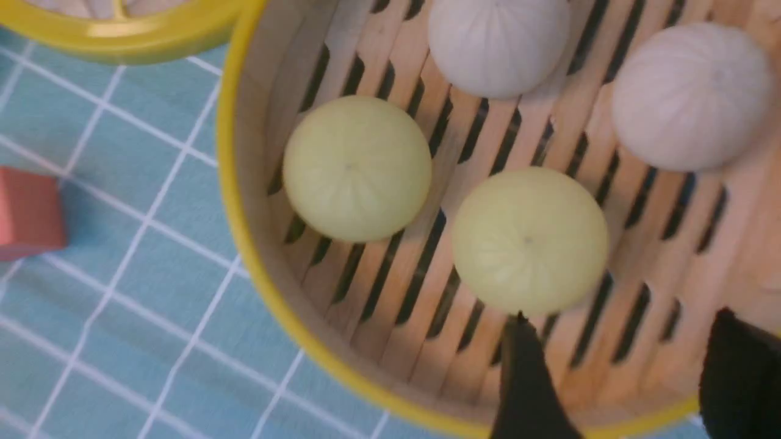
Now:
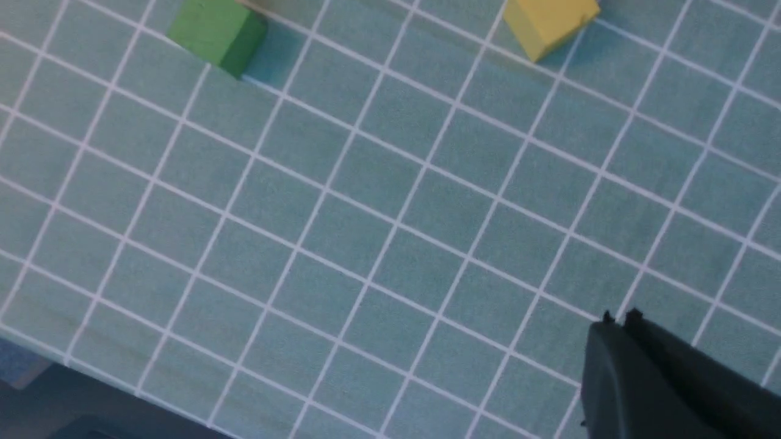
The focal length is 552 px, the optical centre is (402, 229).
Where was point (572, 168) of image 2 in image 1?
out of view
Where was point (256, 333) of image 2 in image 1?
out of view
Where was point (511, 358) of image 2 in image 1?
out of view
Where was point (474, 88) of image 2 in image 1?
out of view
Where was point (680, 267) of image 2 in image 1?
out of view
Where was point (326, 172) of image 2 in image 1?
out of view
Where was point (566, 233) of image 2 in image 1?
out of view
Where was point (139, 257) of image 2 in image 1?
out of view
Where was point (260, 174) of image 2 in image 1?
out of view
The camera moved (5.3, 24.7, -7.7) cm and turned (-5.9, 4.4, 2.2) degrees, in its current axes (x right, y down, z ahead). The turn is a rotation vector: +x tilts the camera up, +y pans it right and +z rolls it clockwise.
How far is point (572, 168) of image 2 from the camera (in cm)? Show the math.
Match in image 1: out of view, so can't triangulate
Depth by eye ≈ 32.9 cm
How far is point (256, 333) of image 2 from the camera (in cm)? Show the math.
Match in image 1: out of view, so can't triangulate
Depth by eye ≈ 33.6 cm
